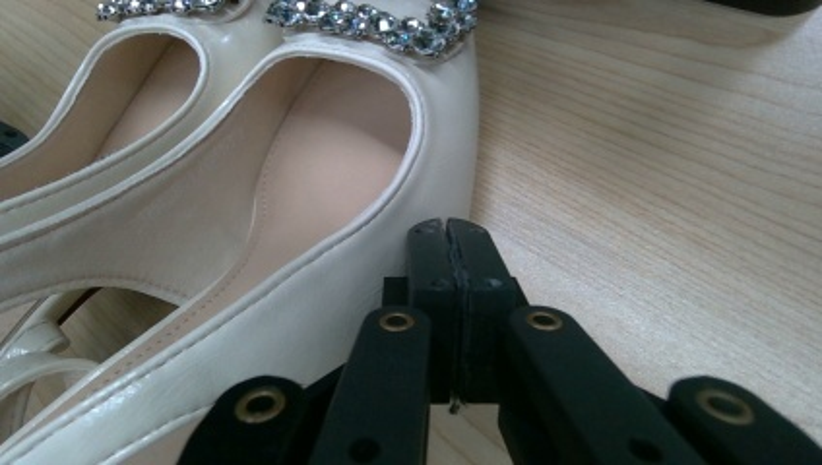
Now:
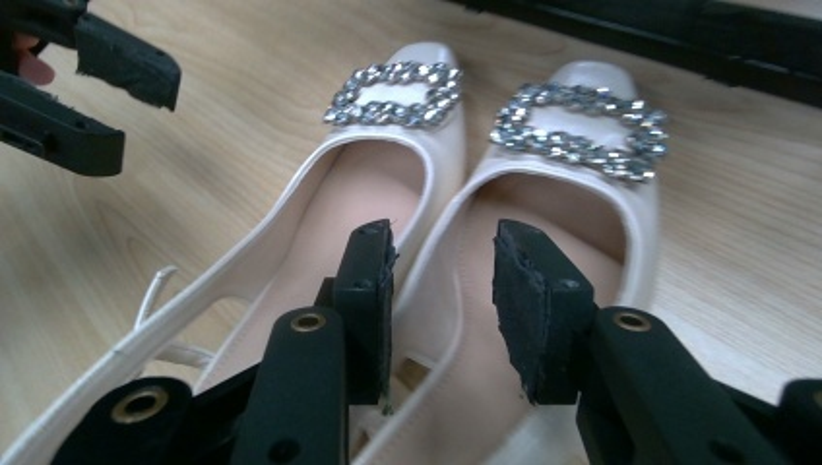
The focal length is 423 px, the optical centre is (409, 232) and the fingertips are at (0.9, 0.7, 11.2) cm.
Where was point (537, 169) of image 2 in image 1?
[314, 49]
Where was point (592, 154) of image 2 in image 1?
[372, 22]
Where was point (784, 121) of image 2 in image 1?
[641, 11]
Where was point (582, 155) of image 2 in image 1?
[360, 25]
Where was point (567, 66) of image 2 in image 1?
out of view
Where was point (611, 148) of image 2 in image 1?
[402, 18]
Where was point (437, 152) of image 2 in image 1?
[217, 43]
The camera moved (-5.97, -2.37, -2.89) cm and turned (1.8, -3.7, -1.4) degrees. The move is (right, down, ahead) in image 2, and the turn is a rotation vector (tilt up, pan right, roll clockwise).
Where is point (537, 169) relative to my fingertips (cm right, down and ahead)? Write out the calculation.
Match in image 1: (314, 49)
Lens distortion: small
With the camera's turn undone = (314, 49) rotated by (-1.8, 3.7, 1.4) degrees = (348, 65)
Shift in x = 348 − 537 = -189 px
Pixels from centre = 348 − 409 = -61 px
Depth = (focal length × move right − pixels from centre × move ahead) / shift = (423 × (-5.97) − (-61) × (-2.89)) / (-189) = (-2525.31 − 176.29) / (-189) = -2701.6 / (-189) = 14.3 cm
Right of the camera = (x − centre x) × depth / focal length = (537 − 409) × 14.3 / 423 = 4.3 cm
Down from the camera = (y − centre y) × depth / focal length = (169 − 232) × 14.3 / 423 = -2.1 cm
Offset = (right, down, depth) − fingertips = (4.3, -2.1, 14.3) − (0.9, 0.7, 11.2) = (3.4, -2.8, 3.1) cm
Between the fingers? no
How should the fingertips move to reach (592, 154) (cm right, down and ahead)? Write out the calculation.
Match in image 1: (372, 22)
Lens distortion: small
With the camera's turn undone = (372, 22) rotated by (-1.8, 3.7, 1.4) degrees = (405, 38)
Shift in x = 405 − 592 = -187 px
Pixels from centre = 405 − 409 = -4 px
Depth = (focal length × move right − pixels from centre × move ahead) / shift = (423 × (-5.97) − (-4) × (-2.89)) / (-187) = (-2525.31 − 11.56) / (-187) = -2536.87 / (-187) = 13.6 cm
Right of the camera = (x − centre x) × depth / focal length = (592 − 409) × 13.6 / 423 = 5.9 cm
Down from the camera = (y − centre y) × depth / focal length = (154 − 232) × 13.6 / 423 = -2.5 cm
Offset = (right, down, depth) − fingertips = (5.9, -2.5, 13.6) − (0.9, 0.7, 11.2) = (5.0, -3.2, 2.4) cm
Between the fingers? no
